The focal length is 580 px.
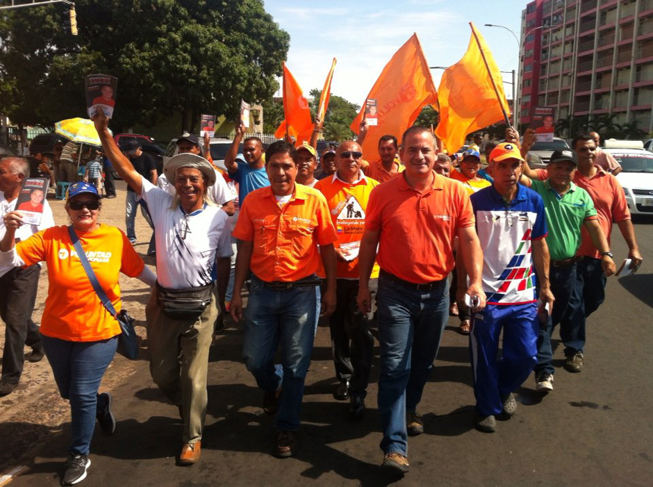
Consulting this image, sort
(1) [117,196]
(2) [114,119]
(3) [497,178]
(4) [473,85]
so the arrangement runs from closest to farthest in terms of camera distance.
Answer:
(3) [497,178] < (4) [473,85] < (1) [117,196] < (2) [114,119]

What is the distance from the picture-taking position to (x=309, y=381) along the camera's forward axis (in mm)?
4871

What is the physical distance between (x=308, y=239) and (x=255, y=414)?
143 centimetres

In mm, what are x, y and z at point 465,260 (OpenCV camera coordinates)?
(862, 104, 3625)

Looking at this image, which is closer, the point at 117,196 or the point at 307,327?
the point at 307,327

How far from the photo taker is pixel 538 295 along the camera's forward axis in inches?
170

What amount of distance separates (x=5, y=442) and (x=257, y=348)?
5.77 ft

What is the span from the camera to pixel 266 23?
1281 inches

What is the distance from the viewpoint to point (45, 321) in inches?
133

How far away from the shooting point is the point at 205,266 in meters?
3.65

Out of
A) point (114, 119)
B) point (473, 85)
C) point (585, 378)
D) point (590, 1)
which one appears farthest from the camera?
point (590, 1)

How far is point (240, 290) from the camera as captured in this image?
3.77 metres

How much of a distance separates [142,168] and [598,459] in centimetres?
933

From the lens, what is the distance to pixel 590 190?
17.1ft

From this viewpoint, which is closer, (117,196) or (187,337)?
(187,337)

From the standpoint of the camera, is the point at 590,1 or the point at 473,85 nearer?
the point at 473,85

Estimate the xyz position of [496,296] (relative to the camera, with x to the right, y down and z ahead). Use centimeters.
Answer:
(115, 36, 394)

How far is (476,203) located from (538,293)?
0.99m

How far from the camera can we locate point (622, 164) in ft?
51.7

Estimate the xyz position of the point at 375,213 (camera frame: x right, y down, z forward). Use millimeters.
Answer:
(307, -187, 3648)

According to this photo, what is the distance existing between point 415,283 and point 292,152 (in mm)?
1172

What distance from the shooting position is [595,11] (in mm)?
61344

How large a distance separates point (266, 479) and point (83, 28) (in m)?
31.9
